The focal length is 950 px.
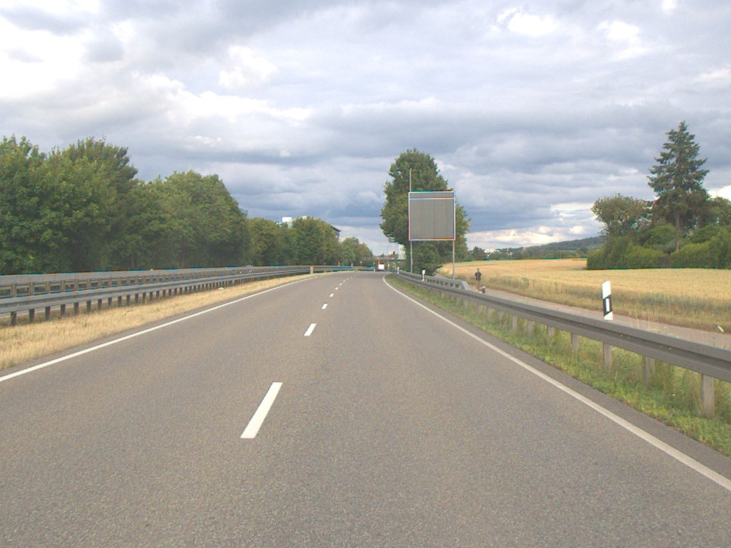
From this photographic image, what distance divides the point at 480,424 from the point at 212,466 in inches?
119

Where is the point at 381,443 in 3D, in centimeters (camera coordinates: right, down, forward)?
(13, 135, 798)

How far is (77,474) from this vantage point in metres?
6.79

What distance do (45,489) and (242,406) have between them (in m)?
3.83

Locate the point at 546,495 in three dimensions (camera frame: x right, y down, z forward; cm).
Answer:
(117, 138, 619)

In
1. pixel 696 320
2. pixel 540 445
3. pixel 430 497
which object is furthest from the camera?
pixel 696 320

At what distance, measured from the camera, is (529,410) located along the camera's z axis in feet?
32.5

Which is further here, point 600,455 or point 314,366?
point 314,366

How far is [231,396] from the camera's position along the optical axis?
10.8m

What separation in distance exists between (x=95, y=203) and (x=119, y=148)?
10115 mm

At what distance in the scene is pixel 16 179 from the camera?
60.8 meters

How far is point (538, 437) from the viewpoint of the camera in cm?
835

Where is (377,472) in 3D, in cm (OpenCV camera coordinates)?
(9, 136, 686)

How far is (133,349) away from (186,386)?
5031 mm

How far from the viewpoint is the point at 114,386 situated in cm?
1151

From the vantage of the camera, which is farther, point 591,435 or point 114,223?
point 114,223

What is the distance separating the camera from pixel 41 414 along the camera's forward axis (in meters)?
9.33

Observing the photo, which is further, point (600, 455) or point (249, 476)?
point (600, 455)

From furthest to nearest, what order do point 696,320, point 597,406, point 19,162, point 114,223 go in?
point 114,223
point 19,162
point 696,320
point 597,406

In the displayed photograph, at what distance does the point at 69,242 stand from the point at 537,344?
5763 cm

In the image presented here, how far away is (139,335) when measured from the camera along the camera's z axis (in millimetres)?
19047

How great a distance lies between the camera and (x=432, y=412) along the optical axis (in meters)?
9.70

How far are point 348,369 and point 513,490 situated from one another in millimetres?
7250
